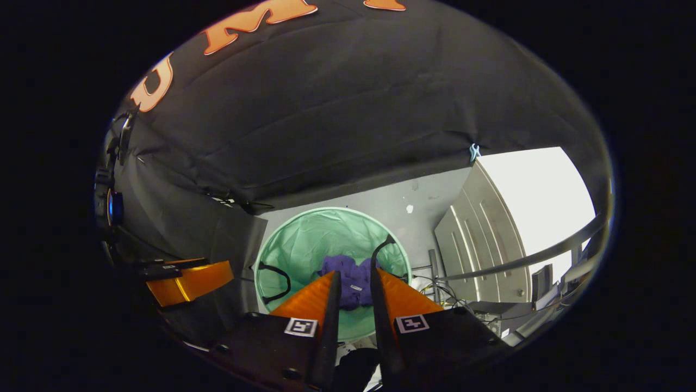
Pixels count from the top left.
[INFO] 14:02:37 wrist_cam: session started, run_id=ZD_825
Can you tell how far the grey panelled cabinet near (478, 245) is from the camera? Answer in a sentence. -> The depth is 380 millimeters.
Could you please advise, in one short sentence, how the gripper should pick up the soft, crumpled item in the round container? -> Gently pinch a raised fold of the item and lift it straight up, keeping clear of the container's rim and handles.
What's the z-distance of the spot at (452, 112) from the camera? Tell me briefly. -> 622 millimeters.
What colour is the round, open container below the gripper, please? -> Light green.
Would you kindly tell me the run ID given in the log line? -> ZD_825
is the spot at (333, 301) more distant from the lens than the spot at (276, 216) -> No.
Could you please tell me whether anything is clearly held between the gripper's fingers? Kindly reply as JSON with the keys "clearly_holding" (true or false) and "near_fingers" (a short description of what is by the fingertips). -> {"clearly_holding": false, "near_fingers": "crumpled cloth-like item"}
